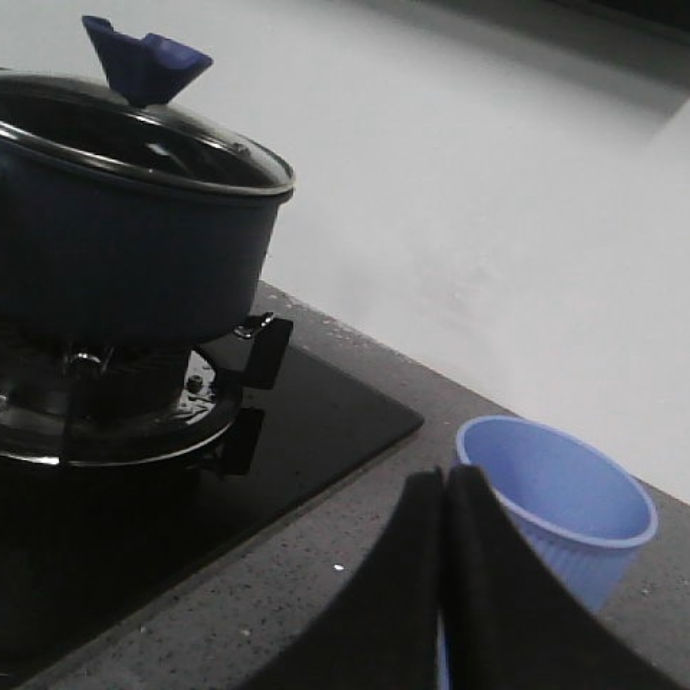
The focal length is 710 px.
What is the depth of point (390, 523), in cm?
9.3
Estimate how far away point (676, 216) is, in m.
0.51
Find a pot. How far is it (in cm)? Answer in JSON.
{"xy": [131, 209], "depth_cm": 29.7}
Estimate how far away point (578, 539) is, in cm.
25.7
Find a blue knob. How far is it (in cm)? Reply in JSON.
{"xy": [150, 71], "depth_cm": 33.6}
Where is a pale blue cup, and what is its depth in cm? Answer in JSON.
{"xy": [581, 511], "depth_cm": 32.1}
